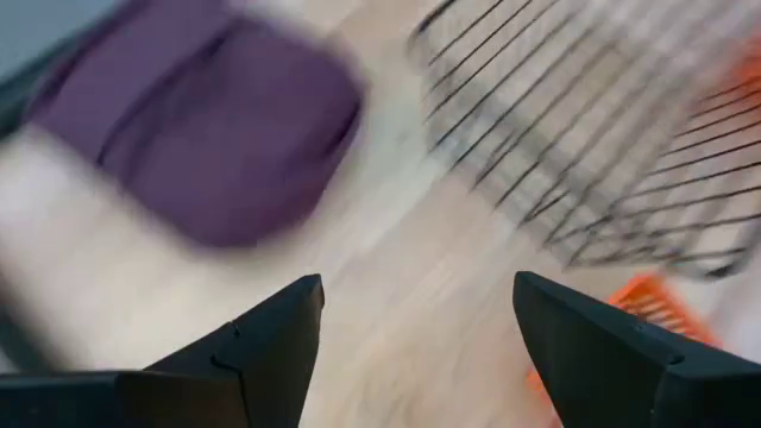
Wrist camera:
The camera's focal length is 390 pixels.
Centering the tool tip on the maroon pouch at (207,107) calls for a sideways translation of 14 cm left.
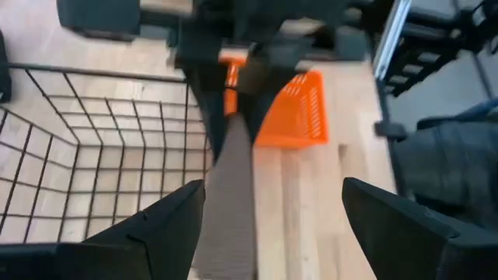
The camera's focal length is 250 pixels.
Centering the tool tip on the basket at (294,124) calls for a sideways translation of 5 cm right.
